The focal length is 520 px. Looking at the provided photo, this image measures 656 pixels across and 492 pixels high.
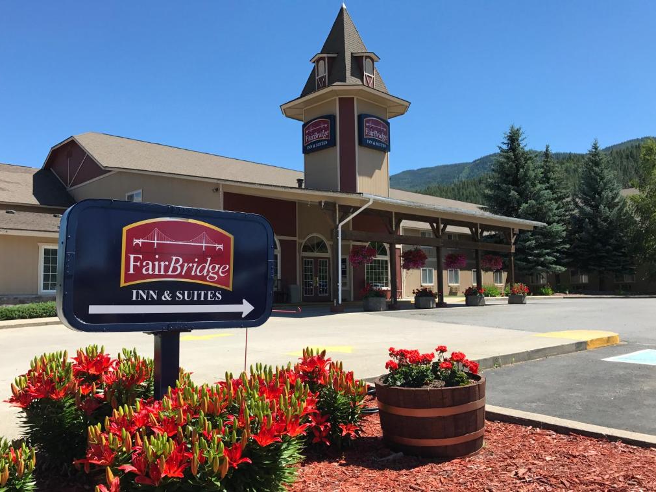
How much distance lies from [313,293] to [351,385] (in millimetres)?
21030

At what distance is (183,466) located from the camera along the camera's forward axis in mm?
2519

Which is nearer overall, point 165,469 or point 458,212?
point 165,469

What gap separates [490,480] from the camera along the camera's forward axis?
11.3ft

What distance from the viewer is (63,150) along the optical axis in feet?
93.3

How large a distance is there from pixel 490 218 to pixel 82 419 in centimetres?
2377

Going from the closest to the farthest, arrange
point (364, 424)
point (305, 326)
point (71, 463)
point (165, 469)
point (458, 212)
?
point (165, 469), point (71, 463), point (364, 424), point (305, 326), point (458, 212)

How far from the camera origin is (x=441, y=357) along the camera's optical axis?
468 cm

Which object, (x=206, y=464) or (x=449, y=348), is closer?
(x=206, y=464)

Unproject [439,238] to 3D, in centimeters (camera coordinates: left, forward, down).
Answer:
(-499, 2321, -33)

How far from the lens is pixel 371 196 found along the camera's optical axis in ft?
60.4

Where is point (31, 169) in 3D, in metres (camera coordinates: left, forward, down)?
(16.64, 29.13, -4.31)

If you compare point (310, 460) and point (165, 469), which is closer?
point (165, 469)

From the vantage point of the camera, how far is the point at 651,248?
37295 mm

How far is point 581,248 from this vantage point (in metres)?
38.7

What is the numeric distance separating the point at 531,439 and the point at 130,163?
2230cm

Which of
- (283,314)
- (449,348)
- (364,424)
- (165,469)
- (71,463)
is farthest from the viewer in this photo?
(283,314)

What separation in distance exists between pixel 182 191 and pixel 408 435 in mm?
17968

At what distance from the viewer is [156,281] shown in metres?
3.40

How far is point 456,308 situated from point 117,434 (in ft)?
64.6

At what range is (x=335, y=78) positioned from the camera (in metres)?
23.0

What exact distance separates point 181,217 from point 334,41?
2269cm

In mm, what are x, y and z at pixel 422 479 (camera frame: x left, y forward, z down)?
(-638, 3496, 1574)
